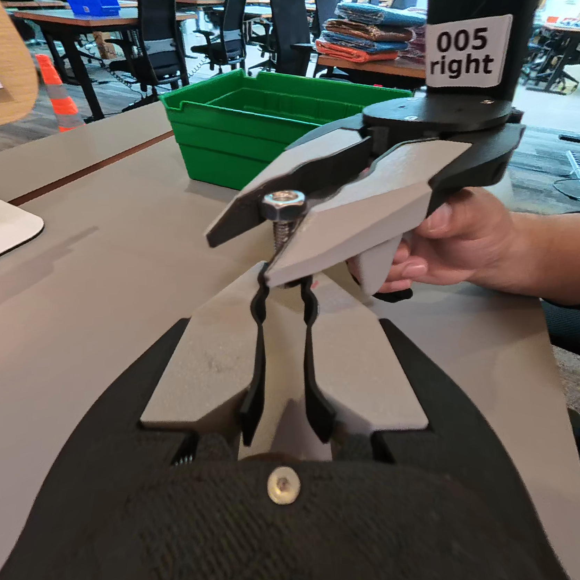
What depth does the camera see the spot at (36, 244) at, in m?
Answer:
roughly 0.292 m
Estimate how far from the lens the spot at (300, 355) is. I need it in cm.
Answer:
roughly 21.9 cm
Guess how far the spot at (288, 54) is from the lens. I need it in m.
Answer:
roughly 1.861 m
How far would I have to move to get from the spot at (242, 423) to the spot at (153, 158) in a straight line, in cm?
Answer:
roughly 50.0 cm
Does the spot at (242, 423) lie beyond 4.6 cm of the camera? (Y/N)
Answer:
Y
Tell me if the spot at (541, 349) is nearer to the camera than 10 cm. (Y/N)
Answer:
N
